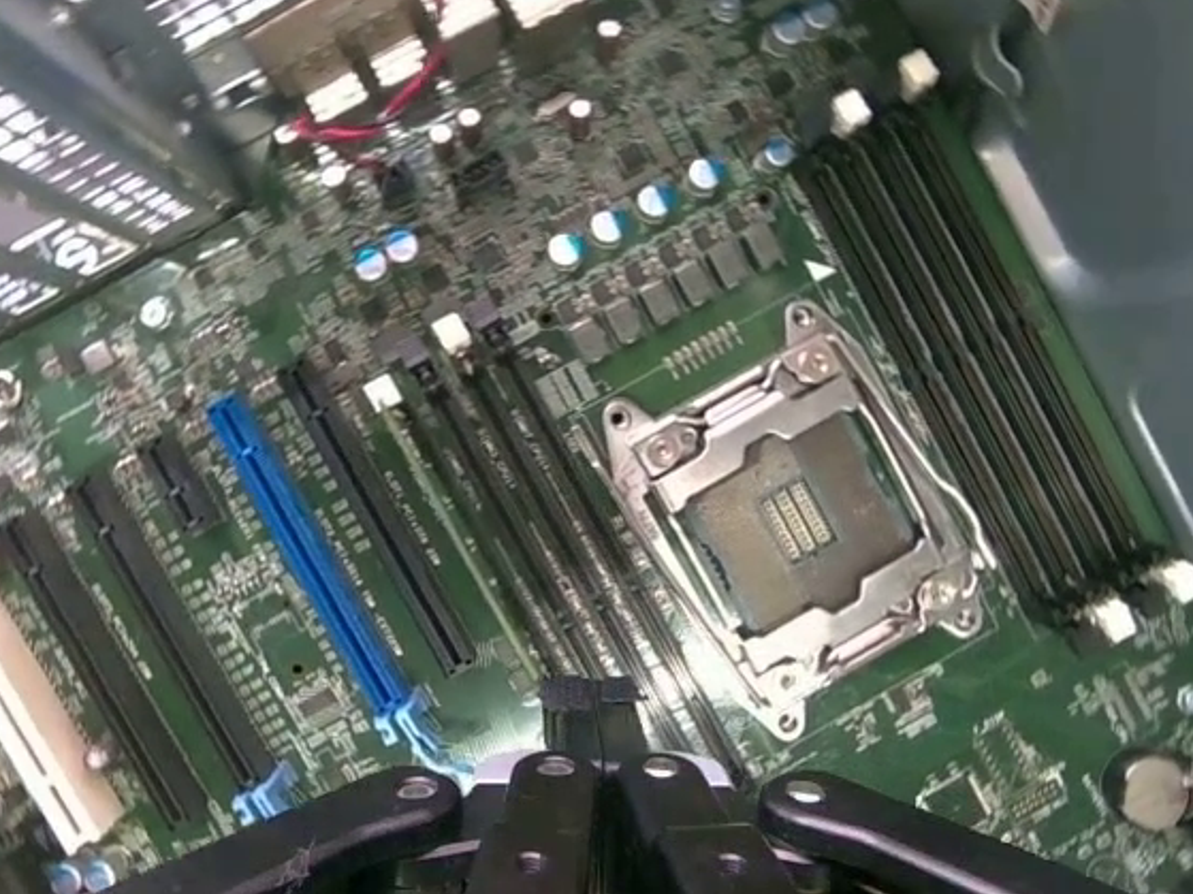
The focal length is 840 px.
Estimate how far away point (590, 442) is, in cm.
22.4
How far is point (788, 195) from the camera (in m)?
0.226
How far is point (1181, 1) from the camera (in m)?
0.156
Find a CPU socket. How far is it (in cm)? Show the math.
Location: (786, 498)
Endpoints: (719, 387), (885, 651)
Apparent size = sqrt((885 - 719)**2 + (651 - 387)**2) = 312 px
True size ~ 8.3 cm
Distance = focal length * true size / apparent size = 840 * 8.3 / 312 = 22.3 cm
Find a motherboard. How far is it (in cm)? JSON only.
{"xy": [658, 370], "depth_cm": 22.5}
